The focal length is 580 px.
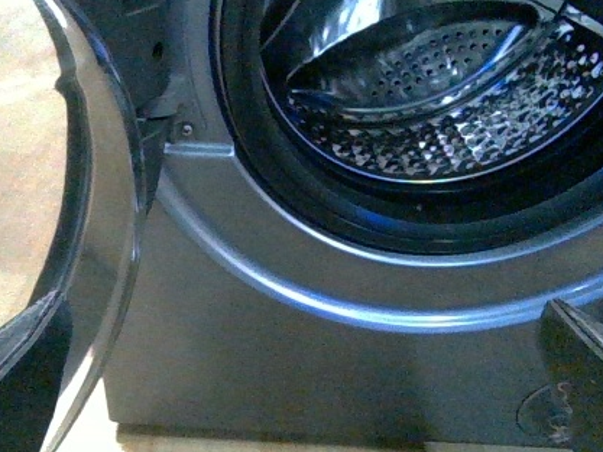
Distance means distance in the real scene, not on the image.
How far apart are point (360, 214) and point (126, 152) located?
0.302 meters

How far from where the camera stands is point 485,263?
1.718 ft

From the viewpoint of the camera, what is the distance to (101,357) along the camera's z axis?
0.929 ft

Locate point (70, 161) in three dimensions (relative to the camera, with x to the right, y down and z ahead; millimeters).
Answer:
(-127, -36, 306)

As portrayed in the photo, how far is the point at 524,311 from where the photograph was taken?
55.1 centimetres

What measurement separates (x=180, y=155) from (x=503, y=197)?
304 mm

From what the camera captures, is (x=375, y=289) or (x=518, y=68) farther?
(x=518, y=68)

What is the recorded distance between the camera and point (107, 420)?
2.188 feet

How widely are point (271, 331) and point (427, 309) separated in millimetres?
149

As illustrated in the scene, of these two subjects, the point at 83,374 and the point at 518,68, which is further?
the point at 518,68

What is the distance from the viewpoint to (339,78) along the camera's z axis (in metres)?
0.861

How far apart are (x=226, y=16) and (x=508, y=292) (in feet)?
1.152

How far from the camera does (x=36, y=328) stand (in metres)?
0.082

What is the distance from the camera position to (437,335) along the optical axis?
1.891 ft

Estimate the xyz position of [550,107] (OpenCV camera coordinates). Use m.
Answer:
(0.309, -0.149, 0.745)

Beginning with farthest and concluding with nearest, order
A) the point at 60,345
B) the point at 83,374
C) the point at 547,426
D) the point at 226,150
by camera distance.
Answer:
the point at 547,426 → the point at 226,150 → the point at 83,374 → the point at 60,345

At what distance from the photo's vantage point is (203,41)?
0.395m

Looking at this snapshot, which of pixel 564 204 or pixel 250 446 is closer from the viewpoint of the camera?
pixel 564 204

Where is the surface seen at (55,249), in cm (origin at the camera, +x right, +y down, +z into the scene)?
(-14.2, 1.4, 32.2)

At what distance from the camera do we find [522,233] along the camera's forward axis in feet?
1.723

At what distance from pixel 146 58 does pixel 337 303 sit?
294mm

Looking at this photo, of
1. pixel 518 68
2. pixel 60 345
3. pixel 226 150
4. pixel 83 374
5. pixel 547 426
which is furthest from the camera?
pixel 518 68
